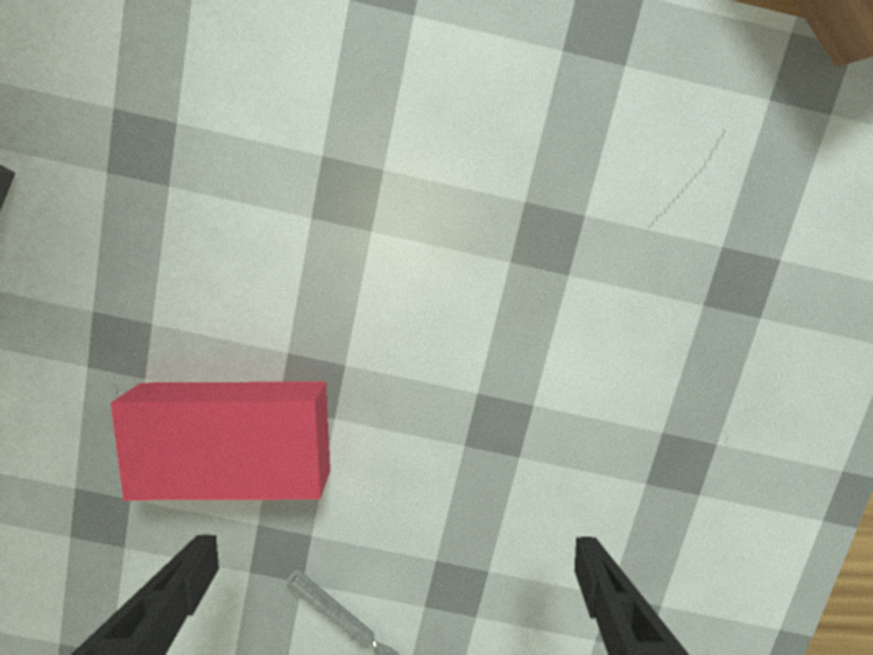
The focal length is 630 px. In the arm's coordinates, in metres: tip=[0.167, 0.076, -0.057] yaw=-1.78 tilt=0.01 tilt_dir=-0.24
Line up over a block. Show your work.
Block: pixel (223, 441)
Spot straight below the gripper: (404, 479)
Offset right in the image ~ -0.046 m
Offset up in the image ~ 0.018 m
Image right, in the arm's axes = (cos(yaw), sin(yaw)) = (cos(-1.78), sin(-1.78)) = (-0.208, -0.978)
Image up, in the arm's axes = (-sin(yaw), cos(yaw)) = (0.978, -0.208)
Move = offset right * image right + offset up * image up = -0.046 * (-0.208, -0.978) + 0.018 * (0.978, -0.208) = (0.027, 0.041) m
Goal = tip + move = (0.167, 0.076) + (0.027, 0.041) = (0.194, 0.117) m
Length of the move = sqrt(0.027**2 + 0.041**2) = 0.049 m
Lined up already (within 0.02 m)? 0.049 >= 0.02, so no
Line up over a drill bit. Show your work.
Drill bit: pixel (336, 613)
Spot straight below the gripper: (404, 479)
Offset right in the image ~ -0.020 m
Offset up in the image ~ -0.041 m
Image right, in the arm's axes = (cos(yaw), sin(yaw)) = (cos(-1.78), sin(-1.78)) = (-0.208, -0.978)
Image up, in the arm's axes = (-sin(yaw), cos(yaw)) = (0.978, -0.208)
Move = offset right * image right + offset up * image up = -0.020 * (-0.208, -0.978) + (-0.041) * (0.978, -0.208) = (-0.036, 0.028) m
Goal = tip + move = (0.167, 0.076) + (-0.036, 0.028) = (0.131, 0.104) m
Length of the move = sqrt((-0.036)**2 + 0.028**2) = 0.046 m
Lined up already (within 0.02 m)? 0.046 >= 0.02, so no
